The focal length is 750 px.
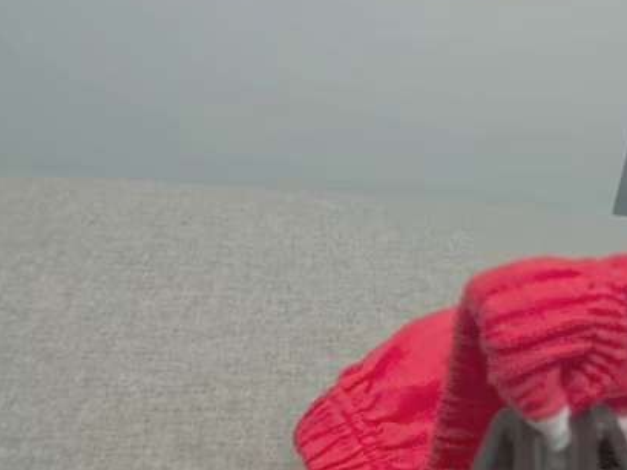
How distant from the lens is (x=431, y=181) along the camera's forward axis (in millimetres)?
657

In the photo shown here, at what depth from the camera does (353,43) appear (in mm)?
606

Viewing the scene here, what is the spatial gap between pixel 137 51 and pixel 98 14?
0.032 metres

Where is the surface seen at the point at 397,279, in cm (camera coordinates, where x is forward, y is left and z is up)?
(32.2, -3.3, -1.8)

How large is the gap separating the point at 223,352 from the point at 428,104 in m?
0.402

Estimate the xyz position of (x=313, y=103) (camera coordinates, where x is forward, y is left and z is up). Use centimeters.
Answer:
(62.9, -0.2, 10.1)

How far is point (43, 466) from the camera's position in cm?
23.0

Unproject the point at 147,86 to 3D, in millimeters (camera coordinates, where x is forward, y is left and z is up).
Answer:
(626, 114, 106)

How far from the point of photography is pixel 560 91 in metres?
0.621

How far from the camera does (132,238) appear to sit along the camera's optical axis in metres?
0.354

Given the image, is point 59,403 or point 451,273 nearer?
point 59,403

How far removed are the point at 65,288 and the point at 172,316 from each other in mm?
42

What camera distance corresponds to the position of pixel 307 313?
297mm

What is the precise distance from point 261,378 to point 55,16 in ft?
1.383

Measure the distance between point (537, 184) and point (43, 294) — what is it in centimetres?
45.8

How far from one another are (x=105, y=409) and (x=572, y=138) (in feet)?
1.639

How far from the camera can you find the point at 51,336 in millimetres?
284

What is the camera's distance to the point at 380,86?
622 mm

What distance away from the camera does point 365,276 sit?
325 millimetres
